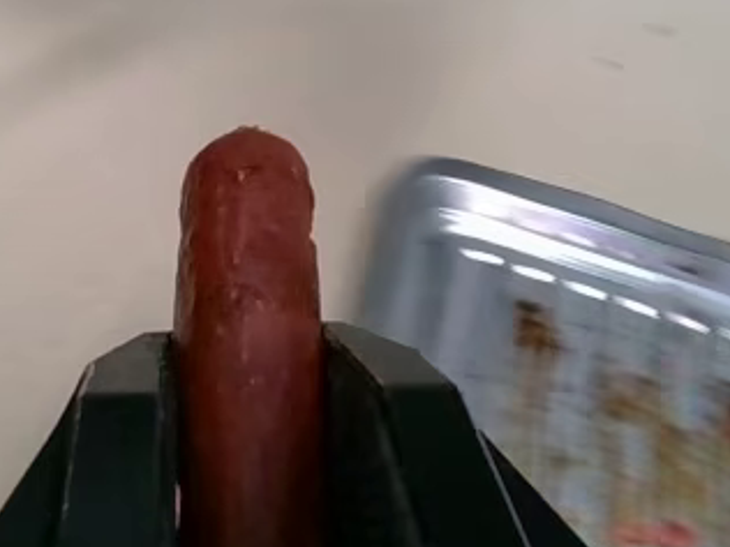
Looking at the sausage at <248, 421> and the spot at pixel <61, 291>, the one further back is the spot at pixel <61, 291>.
